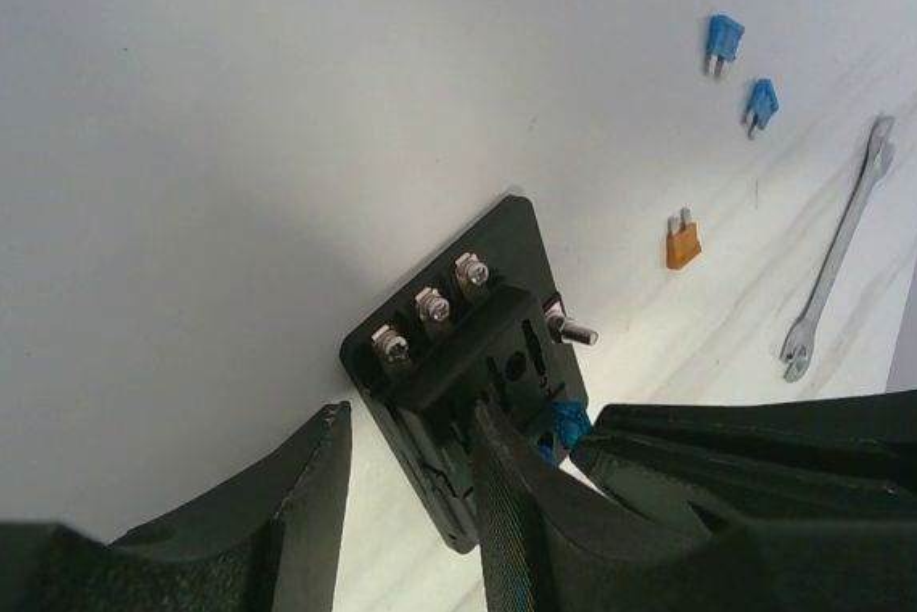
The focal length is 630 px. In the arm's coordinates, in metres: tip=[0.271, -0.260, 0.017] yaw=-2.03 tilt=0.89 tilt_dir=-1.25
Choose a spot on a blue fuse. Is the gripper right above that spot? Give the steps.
Blue fuse: at (726, 33)
Spot straight below the gripper: (383, 410)
Gap right in the image ≈ 0.167 m
Gap up in the image ≈ 0.099 m
Image right, in the arm's axes = (cos(yaw), sin(yaw)) = (cos(-2.03), sin(-2.03)) = (-0.443, -0.896)
Image up, in the arm's axes = (-sin(yaw), cos(yaw)) = (0.896, -0.443)
Move = gap right × image right + gap up × image up = 0.167 × (-0.443, -0.896) + 0.099 × (0.896, -0.443) = (0.015, -0.193) m
Target = tip + move = (0.271, -0.260) + (0.015, -0.193) = (0.286, -0.453) m
Length of the move = √(0.015² + (-0.193)²) = 0.194 m
Lined up (within 0.02 m)? 0.194 ≥ 0.02, so no
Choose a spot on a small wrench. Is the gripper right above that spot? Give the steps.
Small wrench: at (798, 348)
Spot straight below the gripper: (383, 410)
Gap right in the image ≈ 0.303 m
Gap up in the image ≈ -0.051 m (measured in the arm's xy plane; from this camera angle, the point appears above the landing spot)
Image right, in the arm's axes = (cos(yaw), sin(yaw)) = (cos(-2.03), sin(-2.03)) = (-0.443, -0.896)
Image up, in the arm's axes = (-sin(yaw), cos(yaw)) = (0.896, -0.443)
Move = gap right × image right + gap up × image up = 0.303 × (-0.443, -0.896) + (-0.051) × (0.896, -0.443) = (-0.180, -0.249) m
Target = tip + move = (0.271, -0.260) + (-0.180, -0.249) = (0.091, -0.509) m
Length of the move = √((-0.180)² + (-0.249)²) = 0.307 m
Lined up (within 0.02 m)? 0.307 ≥ 0.02, so no
